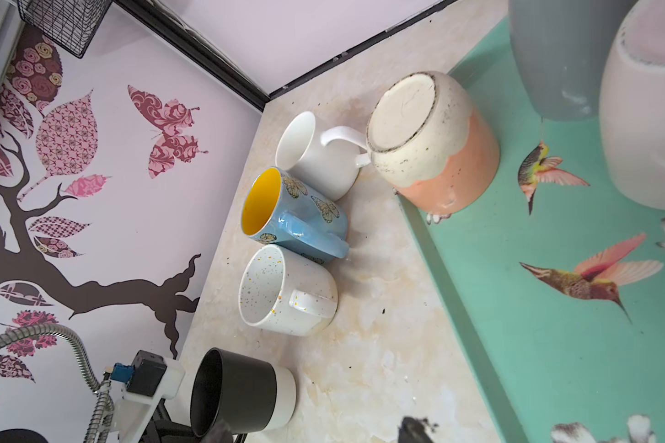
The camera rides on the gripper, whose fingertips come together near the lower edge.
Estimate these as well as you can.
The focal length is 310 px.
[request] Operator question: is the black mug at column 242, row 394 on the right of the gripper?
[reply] No.
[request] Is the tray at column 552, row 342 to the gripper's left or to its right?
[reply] For the tray at column 552, row 342, it's right.
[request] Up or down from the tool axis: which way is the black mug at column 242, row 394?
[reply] Go down.
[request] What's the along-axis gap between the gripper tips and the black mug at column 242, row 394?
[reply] About 17.5 centimetres, forward only.
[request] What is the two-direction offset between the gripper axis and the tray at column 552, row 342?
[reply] The gripper should go 16.8 centimetres right and 5.5 centimetres down.
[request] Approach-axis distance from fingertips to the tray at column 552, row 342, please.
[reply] 10.2 centimetres forward.
